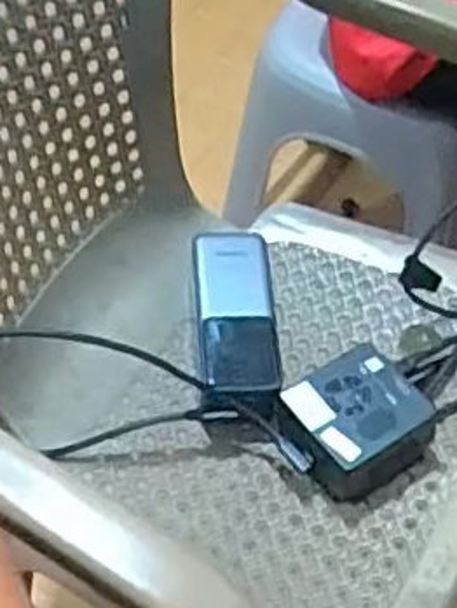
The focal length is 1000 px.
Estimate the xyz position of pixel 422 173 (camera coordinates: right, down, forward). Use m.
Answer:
(0.179, -0.119, 0.918)

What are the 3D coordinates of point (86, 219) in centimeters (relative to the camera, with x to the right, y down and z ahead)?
(-10.0, -5.9, 70.2)

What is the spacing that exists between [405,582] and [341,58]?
449 mm

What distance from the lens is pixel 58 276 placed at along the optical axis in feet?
2.26

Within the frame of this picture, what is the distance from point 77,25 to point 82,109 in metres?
0.06

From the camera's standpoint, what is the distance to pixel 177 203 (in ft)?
2.46

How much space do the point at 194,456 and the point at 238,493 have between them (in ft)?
0.13

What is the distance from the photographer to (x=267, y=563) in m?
0.62

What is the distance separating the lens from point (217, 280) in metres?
0.68

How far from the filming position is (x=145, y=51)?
25.93 inches

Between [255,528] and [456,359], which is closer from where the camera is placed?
[255,528]

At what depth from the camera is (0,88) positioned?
59.8 cm

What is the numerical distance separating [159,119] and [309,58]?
289 millimetres

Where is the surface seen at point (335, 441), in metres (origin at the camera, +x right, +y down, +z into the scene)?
(0.066, 0.085, 0.617)

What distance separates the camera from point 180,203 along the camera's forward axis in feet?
2.46

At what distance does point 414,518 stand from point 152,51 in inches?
13.60

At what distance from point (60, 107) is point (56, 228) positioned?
0.274 feet

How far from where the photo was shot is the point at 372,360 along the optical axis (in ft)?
2.14

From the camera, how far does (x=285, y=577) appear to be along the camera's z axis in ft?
2.00
